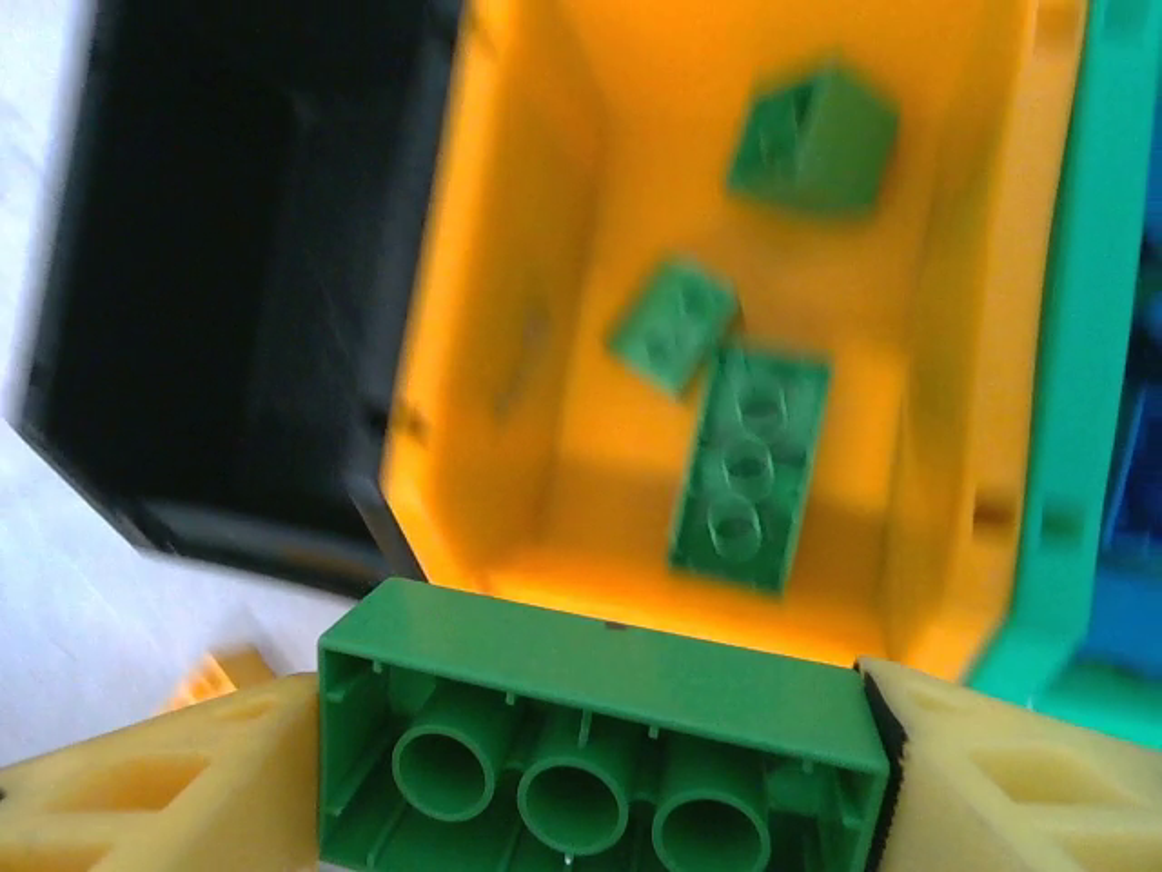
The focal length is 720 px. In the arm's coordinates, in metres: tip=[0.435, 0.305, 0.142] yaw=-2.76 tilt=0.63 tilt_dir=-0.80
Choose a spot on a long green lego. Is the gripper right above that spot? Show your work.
Long green lego: at (600, 674)
Going straight down, the gripper lands at: (583, 707)
Gap right in the picture ~ 0.006 m
Gap up in the picture ~ 0.007 m
Picture right, in the arm's axes = (cos(yaw), sin(yaw)) = (cos(-2.76), sin(-2.76)) = (-0.928, -0.372)
Picture up, in the arm's axes = (-sin(yaw), cos(yaw)) = (0.372, -0.928)
Move = gap right * picture right + gap up * picture up = 0.006 * (-0.928, -0.372) + 0.007 * (0.372, -0.928) = (-0.003, -0.009) m
Target = tip + move = (0.435, 0.305) + (-0.003, -0.009) = (0.432, 0.296) m
Length of the move = sqrt((-0.003)**2 + (-0.009)**2) = 0.009 m
Lined up (within 0.02 m)? 0.009 < 0.02, so yes
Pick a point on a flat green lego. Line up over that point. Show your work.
Flat green lego: at (748, 469)
Going straight down, the gripper lands at: (583, 707)
Gap right in the picture ~ 0.018 m
Gap up in the picture ~ 0.037 m
Picture right, in the arm's axes = (cos(yaw), sin(yaw)) = (cos(-2.76), sin(-2.76)) = (-0.928, -0.372)
Picture up, in the arm's axes = (-sin(yaw), cos(yaw)) = (0.372, -0.928)
Move = gap right * picture right + gap up * picture up = 0.018 * (-0.928, -0.372) + 0.037 * (0.372, -0.928) = (-0.003, -0.041) m
Target = tip + move = (0.435, 0.305) + (-0.003, -0.041) = (0.432, 0.264) m
Length of the move = sqrt((-0.003)**2 + (-0.041)**2) = 0.041 m
Lined up before the move (within 0.02 m)? 0.041 >= 0.02, so no
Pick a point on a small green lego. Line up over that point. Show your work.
Small green lego: at (672, 326)
Going straight down, the gripper lands at: (583, 707)
Gap right in the picture ~ 0.000 m
Gap up in the picture ~ 0.075 m
Picture right, in the arm's axes = (cos(yaw), sin(yaw)) = (cos(-2.76), sin(-2.76)) = (-0.928, -0.372)
Picture up, in the arm's axes = (-sin(yaw), cos(yaw)) = (0.372, -0.928)
Move = gap right * picture right + gap up * picture up = 0.000 * (-0.928, -0.372) + 0.075 * (0.372, -0.928) = (0.028, -0.070) m
Target = tip + move = (0.435, 0.305) + (0.028, -0.070) = (0.463, 0.235) m
Length of the move = sqrt(0.028**2 + (-0.070)**2) = 0.075 m
Lined up before the move (within 0.02 m)? 0.075 >= 0.02, so no
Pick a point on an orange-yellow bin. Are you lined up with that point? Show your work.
Orange-yellow bin: at (492, 273)
Going straight down, the gripper lands at: (583, 707)
Gap right in the picture ~ -0.036 m
Gap up in the picture ~ 0.082 m
Picture right, in the arm's axes = (cos(yaw), sin(yaw)) = (cos(-2.76), sin(-2.76)) = (-0.928, -0.372)
Picture up, in the arm's axes = (-sin(yaw), cos(yaw)) = (0.372, -0.928)
Move = gap right * picture right + gap up * picture up = -0.036 * (-0.928, -0.372) + 0.082 * (0.372, -0.928) = (0.064, -0.063) m
Target = tip + move = (0.435, 0.305) + (0.064, -0.063) = (0.499, 0.242) m
Length of the move = sqrt(0.064**2 + (-0.063)**2) = 0.090 m
Lined up (within 0.02 m)? 0.090 >= 0.02, so no
